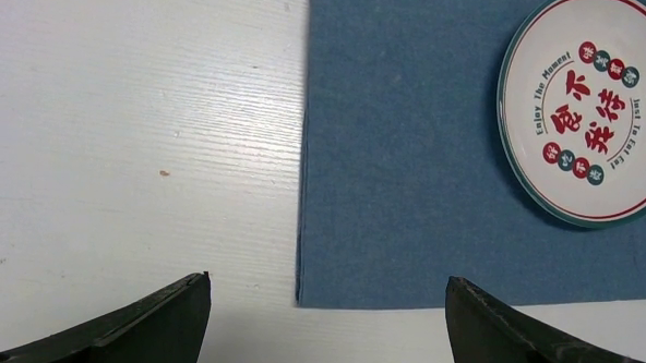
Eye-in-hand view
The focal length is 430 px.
(1) teleop check: sideways distance from claw to the white plate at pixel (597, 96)?
A: left 9.0 inches
B: right 9.0 inches
Solution: B
(2) I need the approach-axis distance from the fingertips to the white plate.
A: 9.9 inches
B: 6.6 inches
Solution: A
